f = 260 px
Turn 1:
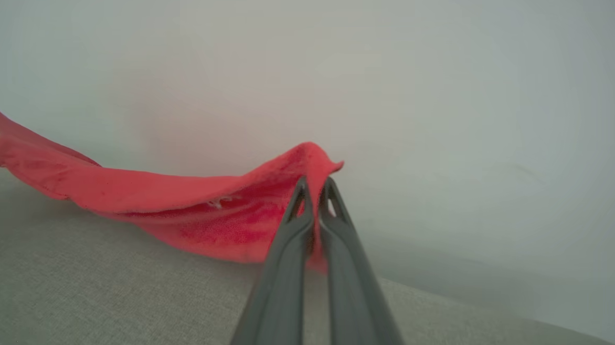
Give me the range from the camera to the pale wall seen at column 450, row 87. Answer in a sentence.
The camera sees the pale wall seen at column 450, row 87 at a depth of 10.3 inches.
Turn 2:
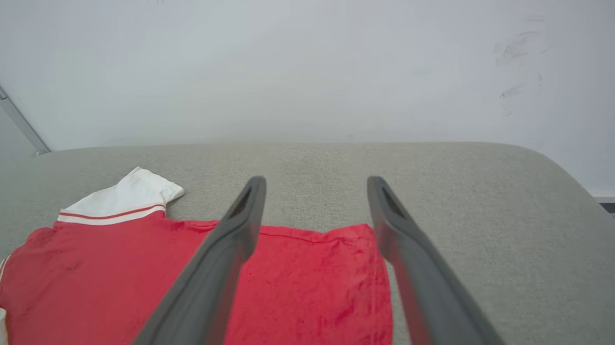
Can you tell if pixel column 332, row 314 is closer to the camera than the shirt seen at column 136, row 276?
Yep.
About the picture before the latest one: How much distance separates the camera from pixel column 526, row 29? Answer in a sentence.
The distance between the lens and pixel column 526, row 29 is 8.4 inches.
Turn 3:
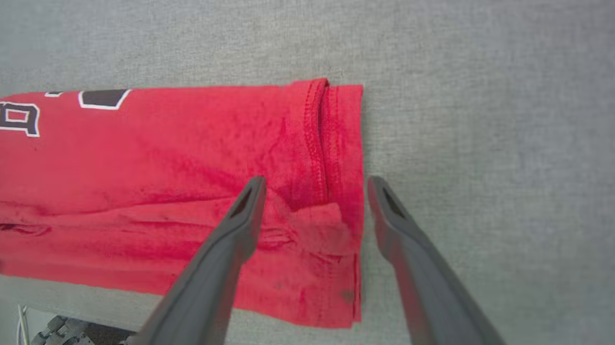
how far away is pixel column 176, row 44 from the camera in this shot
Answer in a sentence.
From the viewpoint of this photo, pixel column 176, row 44 is 6.7 inches away.
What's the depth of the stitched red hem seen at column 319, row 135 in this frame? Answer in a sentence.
Seen from the camera, the stitched red hem seen at column 319, row 135 lies at a depth of 5.2 inches.
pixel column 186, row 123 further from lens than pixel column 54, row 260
Nope.
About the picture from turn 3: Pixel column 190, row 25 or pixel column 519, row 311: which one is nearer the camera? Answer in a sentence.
Of pixel column 190, row 25 and pixel column 519, row 311, the shallower in depth is pixel column 519, row 311.
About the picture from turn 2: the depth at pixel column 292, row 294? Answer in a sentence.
The depth of pixel column 292, row 294 is 9.5 inches.
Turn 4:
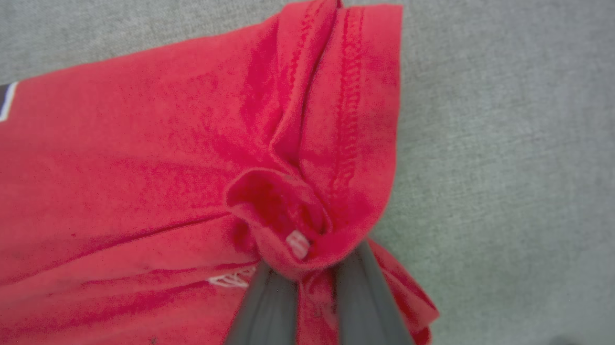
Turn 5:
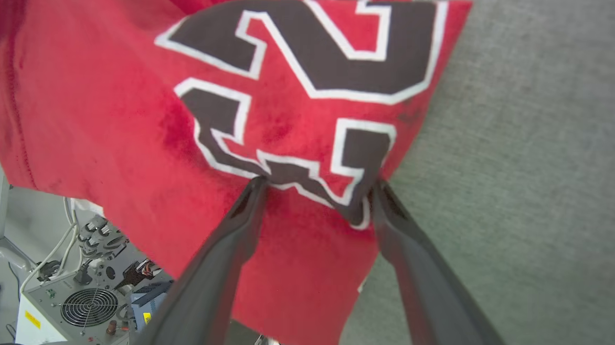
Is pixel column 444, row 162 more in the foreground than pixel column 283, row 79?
Nope.
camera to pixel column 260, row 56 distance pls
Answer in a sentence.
Relative to the camera, pixel column 260, row 56 sits at a depth of 3.1 inches.
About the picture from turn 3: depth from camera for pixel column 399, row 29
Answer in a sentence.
The distance between the lens and pixel column 399, row 29 is 5.5 inches.
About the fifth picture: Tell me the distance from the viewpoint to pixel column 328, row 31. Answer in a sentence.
Along the camera's viewing axis, pixel column 328, row 31 is 2.9 inches out.
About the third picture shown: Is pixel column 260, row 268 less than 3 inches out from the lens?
Nope.
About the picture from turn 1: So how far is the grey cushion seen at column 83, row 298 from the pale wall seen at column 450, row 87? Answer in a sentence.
Between the grey cushion seen at column 83, row 298 and the pale wall seen at column 450, row 87, the distance is 15.2 inches.
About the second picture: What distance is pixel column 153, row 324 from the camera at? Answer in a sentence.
The distance between the lens and pixel column 153, row 324 is 2.2 inches.
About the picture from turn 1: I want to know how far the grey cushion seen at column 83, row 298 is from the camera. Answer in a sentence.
The z-distance from the camera to the grey cushion seen at column 83, row 298 is 8.1 inches.
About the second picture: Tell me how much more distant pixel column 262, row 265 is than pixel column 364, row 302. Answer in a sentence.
Behind pixel column 364, row 302, at a greater camera distance, sits pixel column 262, row 265, by 1.5 inches.
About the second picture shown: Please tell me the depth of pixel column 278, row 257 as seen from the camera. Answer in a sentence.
Pixel column 278, row 257 has a depth from the camera of 10.8 inches.
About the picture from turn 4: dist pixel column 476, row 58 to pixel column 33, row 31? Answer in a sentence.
The distance separating pixel column 476, row 58 and pixel column 33, row 31 is roughly 7.9 inches.
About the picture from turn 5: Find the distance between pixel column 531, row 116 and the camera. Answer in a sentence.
The distance between the camera and pixel column 531, row 116 comes out to 3.5 inches.
